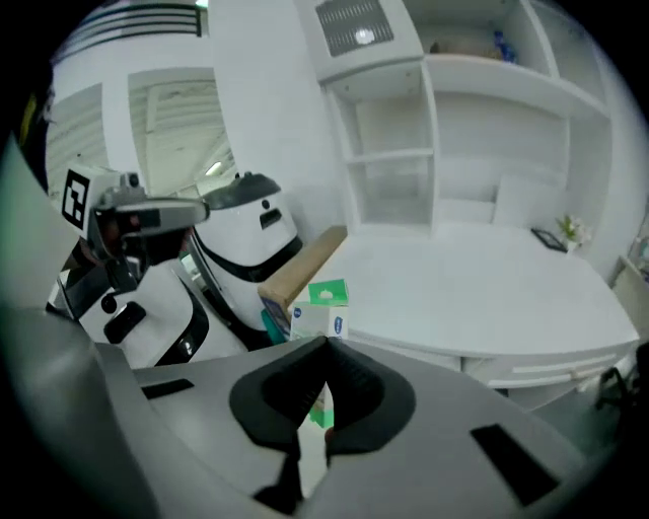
The real-world distance between the surface at [461, 225] and the surface at [283, 210] is approximately 95.7 cm.
The real-world distance between the surface at [308, 155] and the surface at [339, 252] is approximately 75.1 cm.
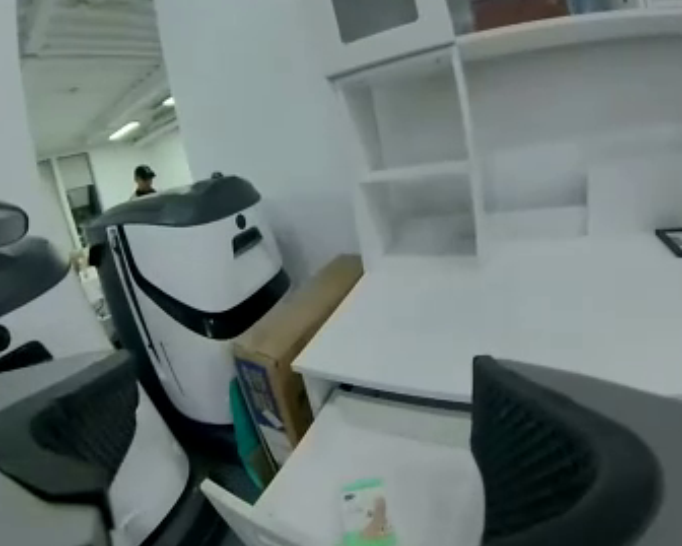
The real-world distance between the surface at [404, 270] and the surface at [299, 185] is approximately 70.2 cm.
The real-world distance between the surface at [25, 346] and the surface at [57, 313] is approximately 11.0 cm.
